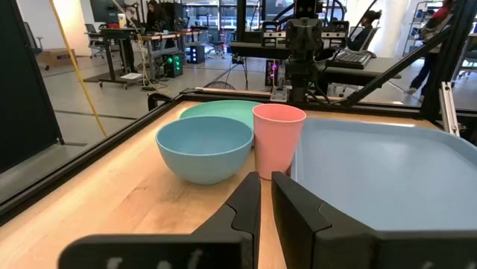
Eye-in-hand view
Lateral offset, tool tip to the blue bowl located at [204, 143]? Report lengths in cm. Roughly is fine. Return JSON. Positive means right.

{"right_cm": -8}

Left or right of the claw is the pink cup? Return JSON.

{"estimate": "right"}

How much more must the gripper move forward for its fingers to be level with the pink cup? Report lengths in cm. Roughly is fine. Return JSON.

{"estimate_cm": 23}

